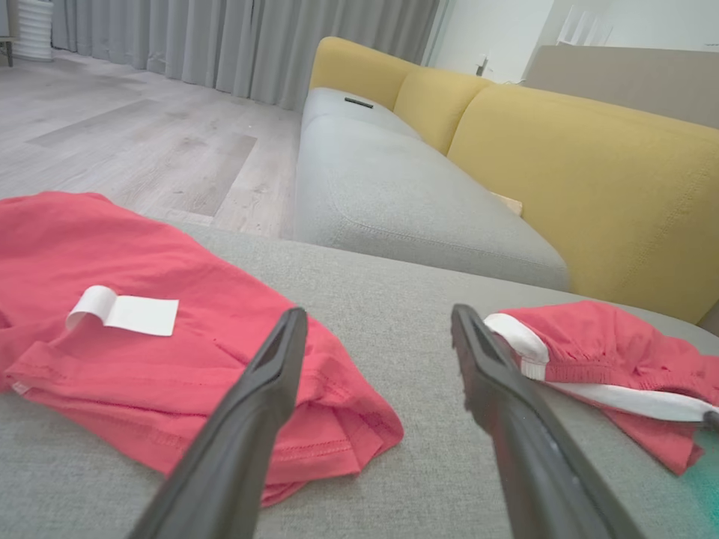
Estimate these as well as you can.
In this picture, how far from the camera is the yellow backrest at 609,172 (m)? about 0.8 metres
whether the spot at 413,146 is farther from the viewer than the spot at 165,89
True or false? false
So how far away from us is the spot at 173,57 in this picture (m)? about 3.2 metres
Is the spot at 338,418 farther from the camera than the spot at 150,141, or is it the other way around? the spot at 150,141
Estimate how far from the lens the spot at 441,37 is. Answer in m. about 3.0 metres
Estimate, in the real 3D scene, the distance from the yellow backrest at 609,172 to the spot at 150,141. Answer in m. about 1.8 metres
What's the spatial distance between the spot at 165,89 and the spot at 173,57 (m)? about 0.6 metres
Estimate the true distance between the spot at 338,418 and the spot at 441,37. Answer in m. about 3.5 metres
